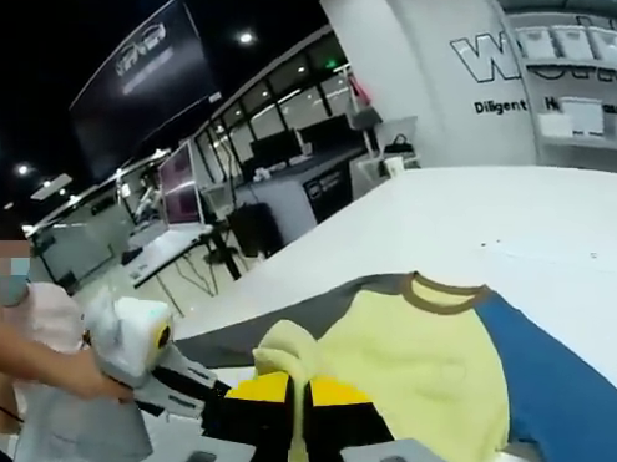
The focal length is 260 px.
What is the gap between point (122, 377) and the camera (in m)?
0.154

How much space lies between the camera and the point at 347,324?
328 millimetres

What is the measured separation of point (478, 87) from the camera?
1.783m

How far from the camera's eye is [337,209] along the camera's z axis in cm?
245.1

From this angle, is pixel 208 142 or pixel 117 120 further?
pixel 208 142

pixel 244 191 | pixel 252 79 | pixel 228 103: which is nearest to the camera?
pixel 244 191

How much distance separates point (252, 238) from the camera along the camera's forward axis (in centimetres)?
271.2

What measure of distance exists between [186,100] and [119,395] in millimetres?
604

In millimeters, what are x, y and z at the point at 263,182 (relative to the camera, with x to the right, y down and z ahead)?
(-433, -479, 2528)

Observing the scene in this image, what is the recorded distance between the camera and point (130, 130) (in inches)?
22.89

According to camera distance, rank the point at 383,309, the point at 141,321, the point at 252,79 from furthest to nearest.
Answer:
the point at 252,79
the point at 383,309
the point at 141,321

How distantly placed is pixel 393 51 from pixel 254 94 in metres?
3.094

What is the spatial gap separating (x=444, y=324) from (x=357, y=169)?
2.196m

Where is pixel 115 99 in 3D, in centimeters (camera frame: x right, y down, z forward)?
(-54.8, -40.3, 54.2)

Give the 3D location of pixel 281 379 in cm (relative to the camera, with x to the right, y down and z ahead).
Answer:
(-1.0, 5.8, 9.2)

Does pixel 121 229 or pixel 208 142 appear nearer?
pixel 121 229

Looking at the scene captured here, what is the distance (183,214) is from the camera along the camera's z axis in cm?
72.1

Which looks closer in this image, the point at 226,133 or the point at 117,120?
the point at 117,120

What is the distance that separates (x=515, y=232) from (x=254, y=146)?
2.696 m

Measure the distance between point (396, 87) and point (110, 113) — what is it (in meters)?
2.331

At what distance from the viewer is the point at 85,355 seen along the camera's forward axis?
6.53 inches

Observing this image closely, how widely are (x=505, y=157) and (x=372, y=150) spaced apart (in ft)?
4.464

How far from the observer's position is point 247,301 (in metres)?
0.509
